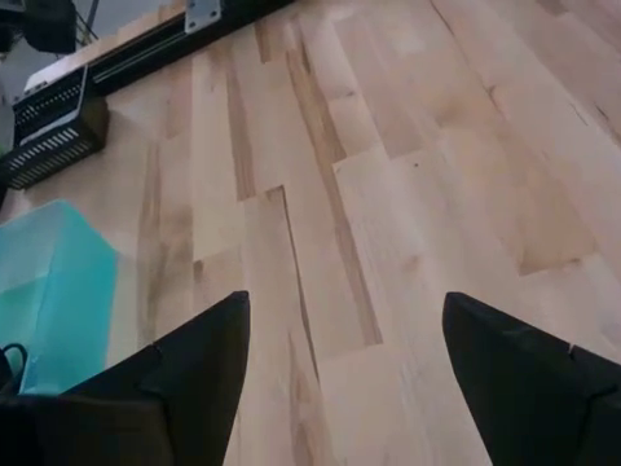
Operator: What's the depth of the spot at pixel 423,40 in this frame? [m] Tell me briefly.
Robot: 0.395 metres, roughly.
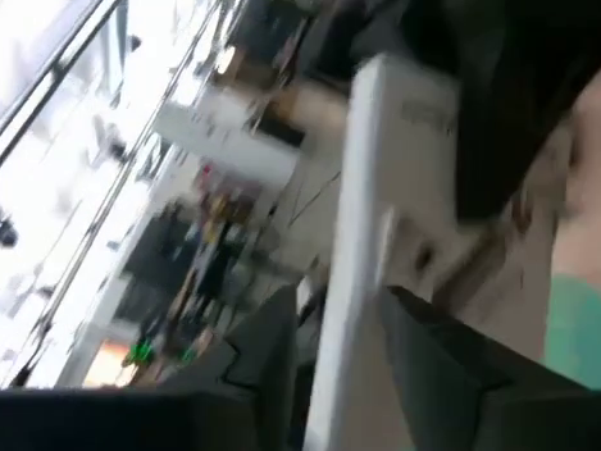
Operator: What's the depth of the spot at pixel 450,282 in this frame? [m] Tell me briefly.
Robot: 0.124 metres, roughly.
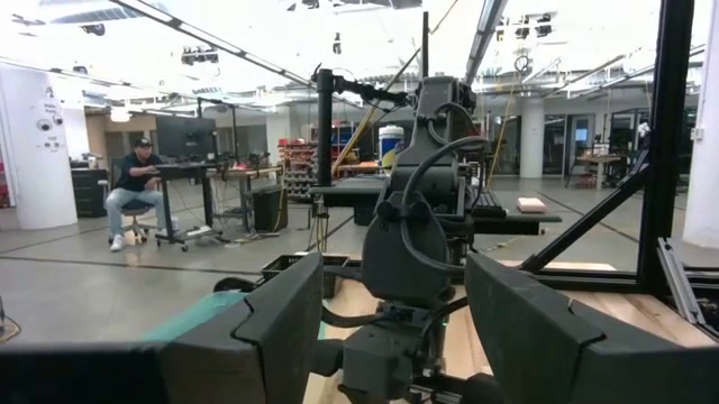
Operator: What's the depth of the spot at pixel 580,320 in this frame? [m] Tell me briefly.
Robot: 0.065 metres, roughly.
